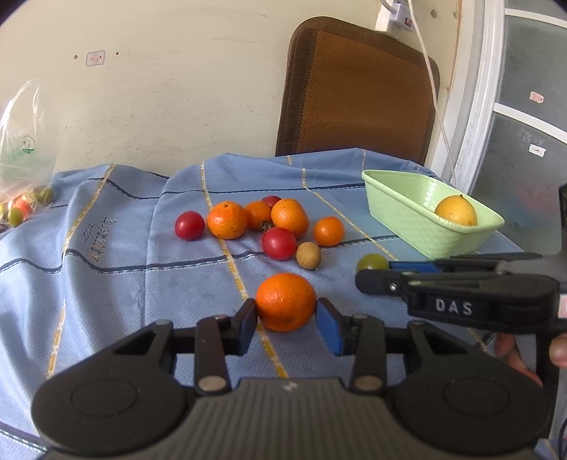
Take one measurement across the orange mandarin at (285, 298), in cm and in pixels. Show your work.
True size ≈ 3.3 cm
Opposite edges: (281, 273), (292, 331)
Apparent size = √((292 − 281)² + (331 − 273)²) = 59 px
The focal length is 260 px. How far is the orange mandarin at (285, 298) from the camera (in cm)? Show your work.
Depth = focal length × true size ÷ apparent size = 260 × 3.3 ÷ 59 = 14.5 cm
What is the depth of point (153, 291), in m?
0.172
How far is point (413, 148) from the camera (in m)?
0.531
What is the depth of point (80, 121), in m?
0.285
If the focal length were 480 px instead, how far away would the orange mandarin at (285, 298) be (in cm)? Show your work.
Depth = focal length × true size ÷ apparent size = 480 × 3.3 ÷ 59 = 26.8 cm
